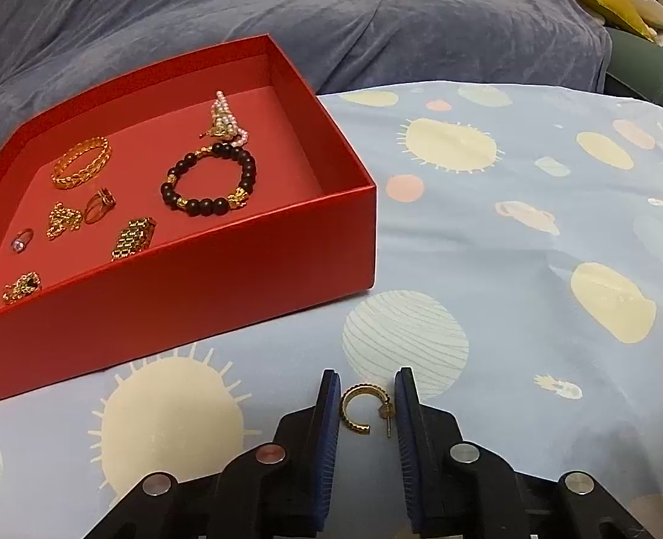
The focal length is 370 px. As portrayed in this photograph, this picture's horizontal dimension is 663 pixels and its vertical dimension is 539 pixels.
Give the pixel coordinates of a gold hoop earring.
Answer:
(364, 407)

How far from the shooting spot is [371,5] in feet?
2.065

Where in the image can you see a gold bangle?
(81, 162)

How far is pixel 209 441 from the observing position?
0.375 ft

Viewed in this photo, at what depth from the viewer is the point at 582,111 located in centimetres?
27.9

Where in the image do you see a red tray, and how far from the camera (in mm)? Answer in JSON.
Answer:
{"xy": [272, 271], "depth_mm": 123}

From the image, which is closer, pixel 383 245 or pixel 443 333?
pixel 443 333

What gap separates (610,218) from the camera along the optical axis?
0.582ft

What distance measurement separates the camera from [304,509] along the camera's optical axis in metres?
0.066

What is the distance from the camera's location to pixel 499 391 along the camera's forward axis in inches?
4.73

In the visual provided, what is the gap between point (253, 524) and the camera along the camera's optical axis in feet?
0.187

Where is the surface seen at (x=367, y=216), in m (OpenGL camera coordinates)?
(0.011, 0.017, -0.118)

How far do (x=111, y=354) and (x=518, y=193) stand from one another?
0.710ft

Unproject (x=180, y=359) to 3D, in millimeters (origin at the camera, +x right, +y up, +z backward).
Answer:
(-59, -34, -135)

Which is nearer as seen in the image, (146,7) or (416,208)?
(416,208)

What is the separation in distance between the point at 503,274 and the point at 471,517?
0.380ft

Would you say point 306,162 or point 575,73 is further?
point 575,73

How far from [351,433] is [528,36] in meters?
0.929

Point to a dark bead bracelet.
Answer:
[209, 181]

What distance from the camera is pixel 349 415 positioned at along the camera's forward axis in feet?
0.392

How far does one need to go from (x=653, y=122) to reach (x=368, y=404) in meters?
0.449
